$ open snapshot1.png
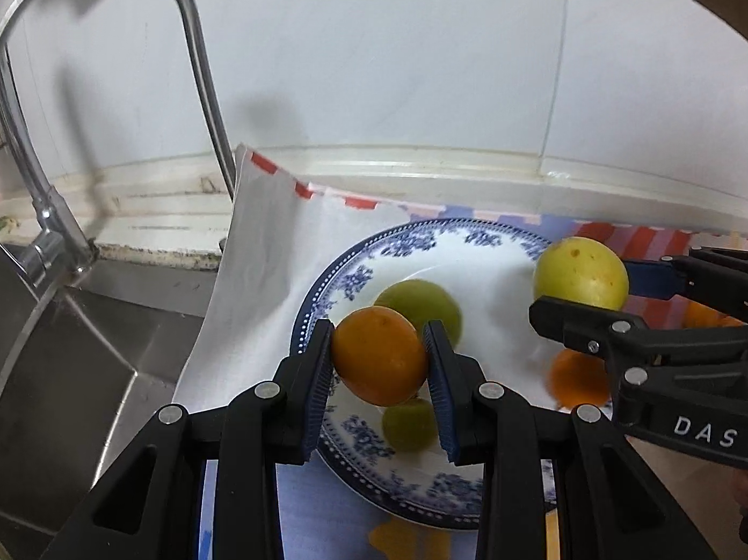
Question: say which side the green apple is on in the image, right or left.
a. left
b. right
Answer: b

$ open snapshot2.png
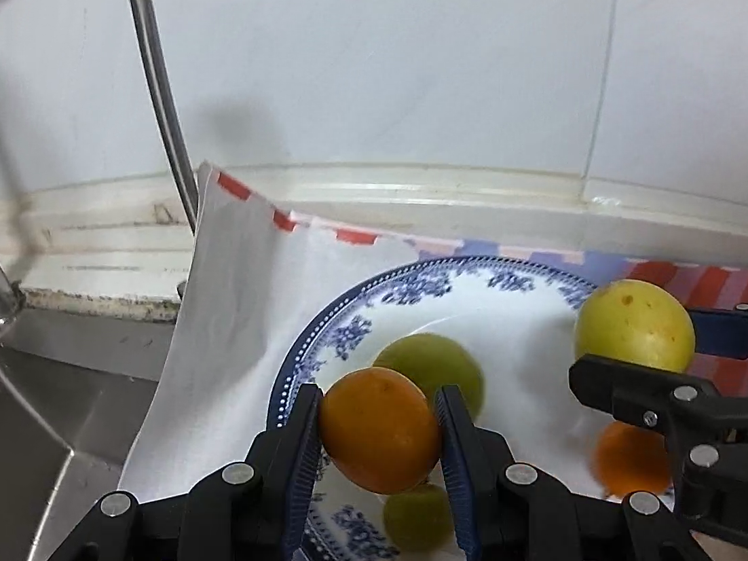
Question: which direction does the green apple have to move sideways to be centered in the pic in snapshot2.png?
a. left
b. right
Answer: a

